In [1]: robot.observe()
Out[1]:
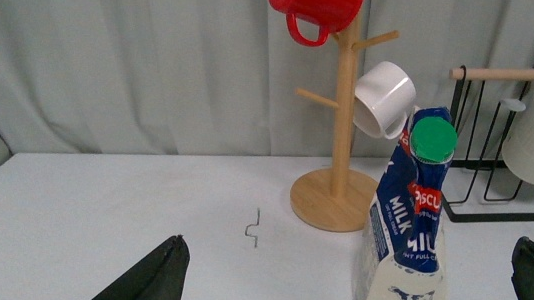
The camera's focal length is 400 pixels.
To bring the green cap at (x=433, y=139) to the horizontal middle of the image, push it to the left.
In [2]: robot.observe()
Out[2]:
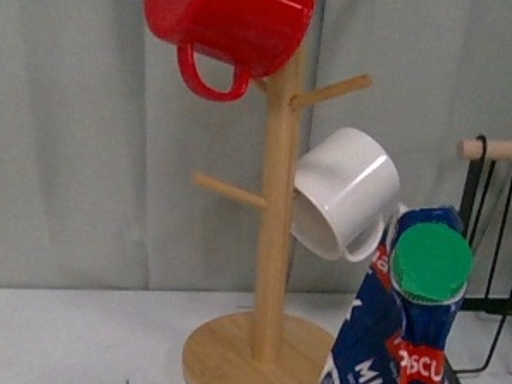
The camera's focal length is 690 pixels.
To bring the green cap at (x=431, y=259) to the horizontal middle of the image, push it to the left.
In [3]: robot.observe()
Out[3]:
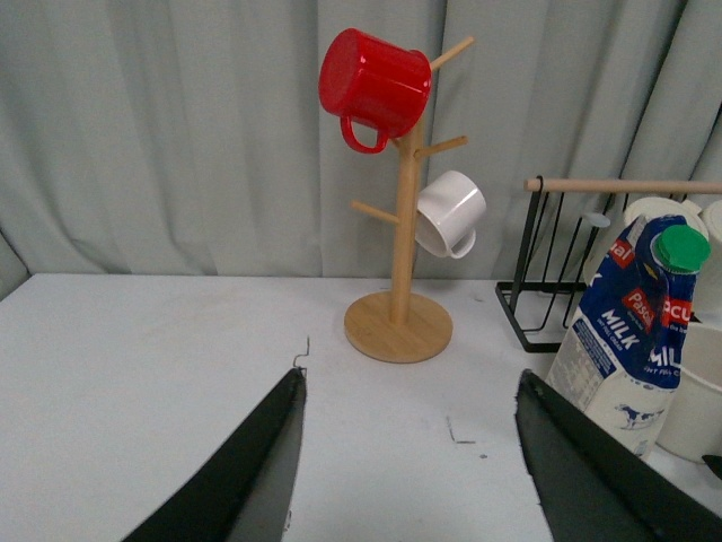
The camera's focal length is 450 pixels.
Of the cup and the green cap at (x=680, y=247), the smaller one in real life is the green cap.
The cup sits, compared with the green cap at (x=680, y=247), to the left in the photo.
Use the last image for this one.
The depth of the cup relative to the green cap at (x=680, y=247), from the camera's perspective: farther.
